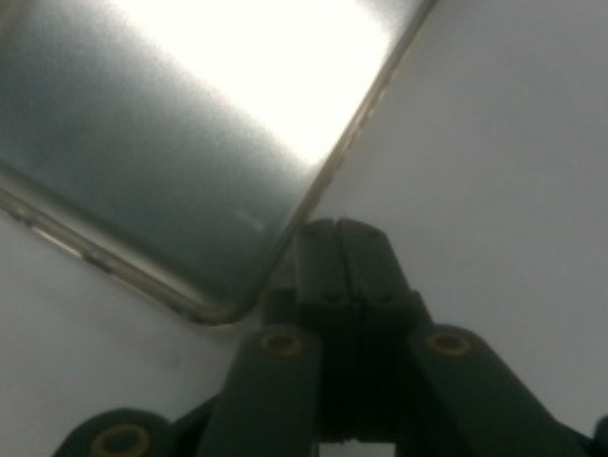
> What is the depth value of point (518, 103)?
approx. 135mm
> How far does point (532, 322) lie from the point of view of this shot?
approx. 140mm
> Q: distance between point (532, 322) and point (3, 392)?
approx. 138mm
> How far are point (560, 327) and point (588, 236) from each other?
approx. 26mm
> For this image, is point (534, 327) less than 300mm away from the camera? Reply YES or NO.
YES
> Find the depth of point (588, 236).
approx. 140mm
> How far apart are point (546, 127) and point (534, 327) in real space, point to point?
approx. 54mm
